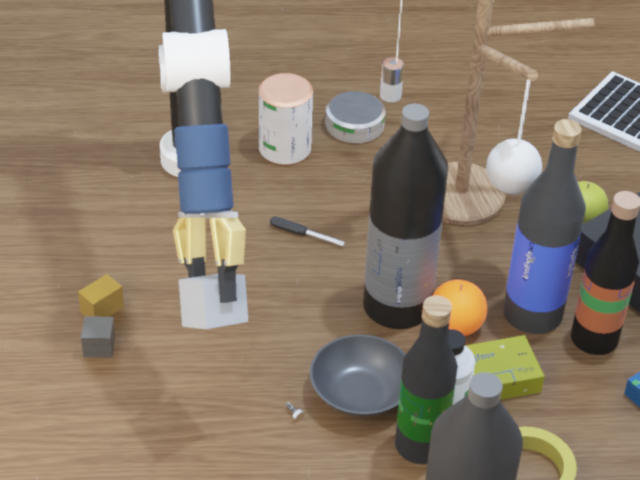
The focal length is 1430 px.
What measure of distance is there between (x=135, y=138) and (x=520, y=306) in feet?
2.043

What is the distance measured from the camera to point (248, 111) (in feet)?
6.868

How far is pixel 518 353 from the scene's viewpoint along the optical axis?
1724 millimetres

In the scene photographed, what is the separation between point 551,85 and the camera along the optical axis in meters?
2.159

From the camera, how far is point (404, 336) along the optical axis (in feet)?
5.839

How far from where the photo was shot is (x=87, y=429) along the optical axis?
1.660 meters

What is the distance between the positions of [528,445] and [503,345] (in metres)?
0.137

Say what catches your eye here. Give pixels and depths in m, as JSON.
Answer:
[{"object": "block", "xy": [101, 298], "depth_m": 1.759}, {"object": "box", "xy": [509, 365], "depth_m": 1.709}]

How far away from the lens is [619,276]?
1671 mm

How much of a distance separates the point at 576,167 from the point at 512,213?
14.1cm

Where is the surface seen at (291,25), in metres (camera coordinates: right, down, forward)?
(-0.045, -0.337, 2.253)

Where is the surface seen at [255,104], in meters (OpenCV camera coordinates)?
(-0.095, -0.199, 2.106)

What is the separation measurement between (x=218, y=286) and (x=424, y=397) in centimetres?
25.4

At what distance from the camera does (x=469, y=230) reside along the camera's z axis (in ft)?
6.307

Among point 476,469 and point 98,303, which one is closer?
point 476,469

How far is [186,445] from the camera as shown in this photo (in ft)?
5.404

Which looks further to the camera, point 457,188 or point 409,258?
point 457,188

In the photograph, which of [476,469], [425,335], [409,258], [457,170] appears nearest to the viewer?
[476,469]
